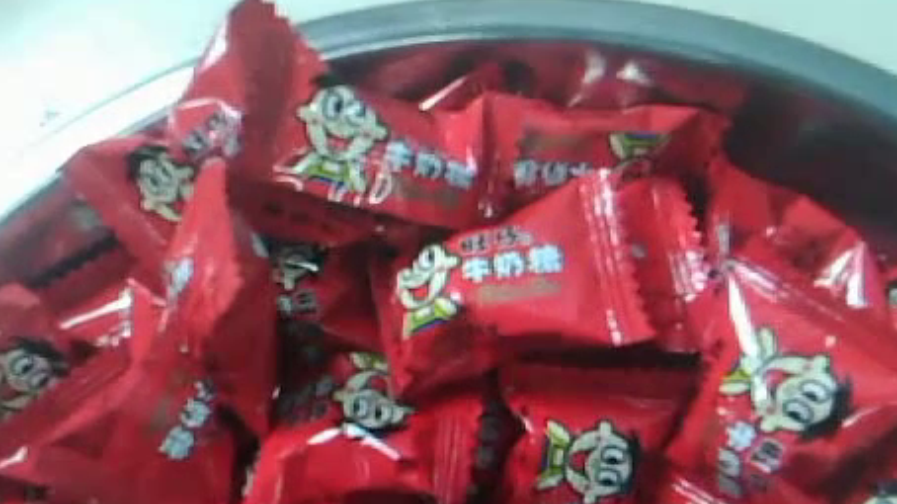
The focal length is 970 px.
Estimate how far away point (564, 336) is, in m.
0.137
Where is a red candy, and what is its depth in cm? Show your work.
Pixel: (546, 277)
Endpoints: (383, 315), (628, 254)
Size in the image = √((628 - 383)² + (315 - 254)²) = 252 px
True size ≈ 3.7 cm
Distance from the camera = focal length × true size / size in the image = 970 × 3.7 / 252 = 14.2 cm
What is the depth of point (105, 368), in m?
0.158
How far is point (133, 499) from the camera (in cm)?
14.4
